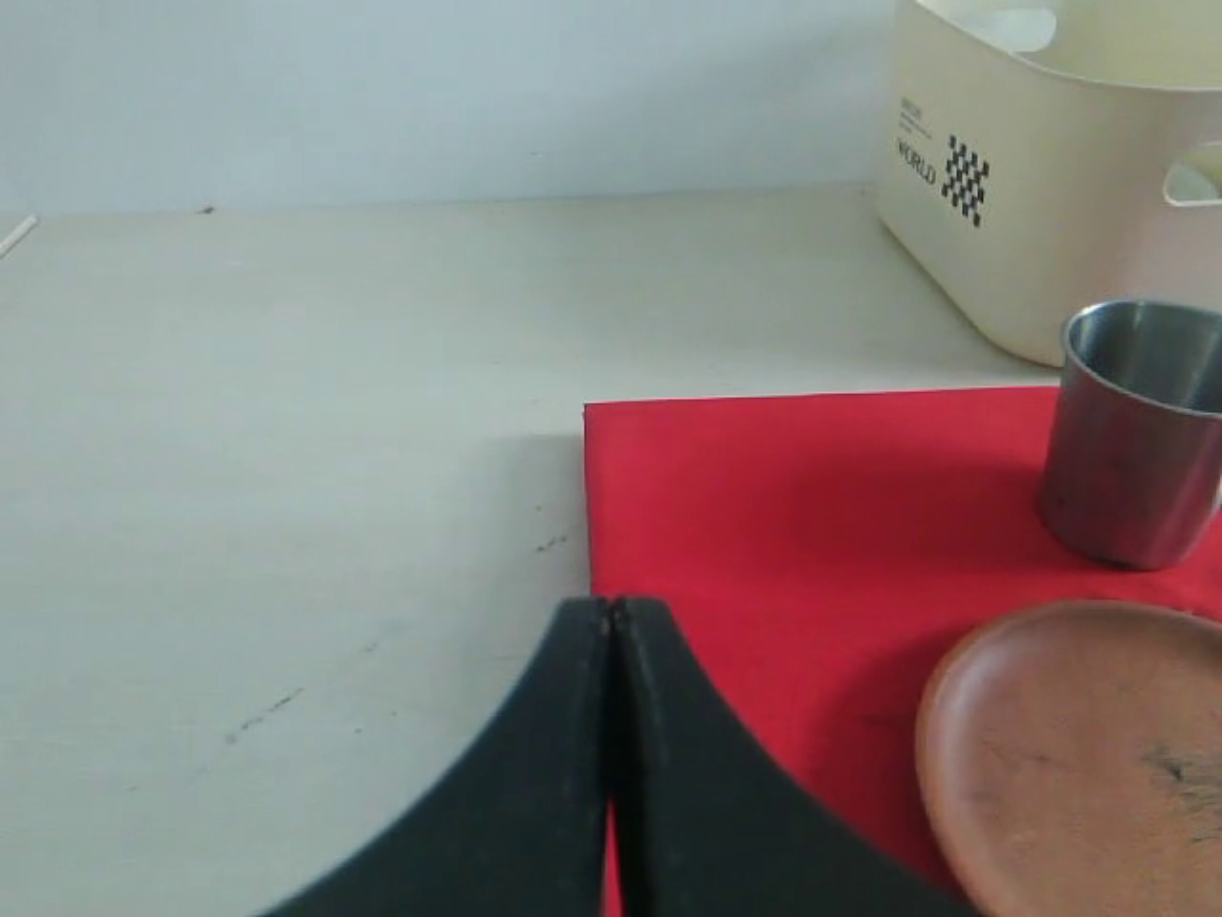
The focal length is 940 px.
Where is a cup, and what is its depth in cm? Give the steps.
Location: (1137, 430)
Edge pixels: (1121, 565), (1157, 302)
Size in pixels = √((1157 - 1121)² + (565 - 302)²) = 265 px
Physical size ≈ 9.7 cm
Distance = focal length × physical size / size in pixels = 940 × 9.7 / 265 = 34.4 cm
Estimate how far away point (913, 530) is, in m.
0.366
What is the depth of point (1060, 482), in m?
0.351
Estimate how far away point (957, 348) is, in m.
0.488
